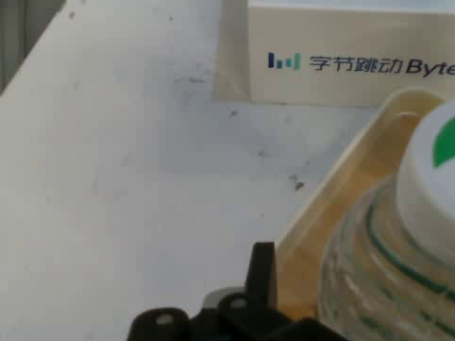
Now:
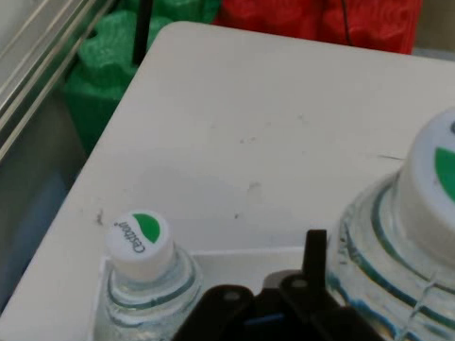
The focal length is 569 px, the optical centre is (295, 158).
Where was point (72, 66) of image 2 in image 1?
out of view
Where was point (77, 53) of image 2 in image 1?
out of view
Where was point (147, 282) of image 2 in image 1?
out of view
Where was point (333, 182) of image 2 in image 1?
out of view
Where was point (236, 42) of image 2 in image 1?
out of view
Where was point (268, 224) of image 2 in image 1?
out of view
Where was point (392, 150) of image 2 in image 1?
out of view
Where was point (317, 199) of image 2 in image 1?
out of view
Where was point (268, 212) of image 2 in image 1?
out of view
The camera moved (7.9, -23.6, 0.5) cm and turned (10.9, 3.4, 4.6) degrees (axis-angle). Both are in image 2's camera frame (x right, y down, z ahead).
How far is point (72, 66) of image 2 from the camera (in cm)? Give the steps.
Match in image 1: out of view, so can't triangulate
Depth ≈ 76.4 cm
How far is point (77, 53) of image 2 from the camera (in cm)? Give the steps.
Match in image 1: out of view, so can't triangulate
Depth ≈ 75.5 cm
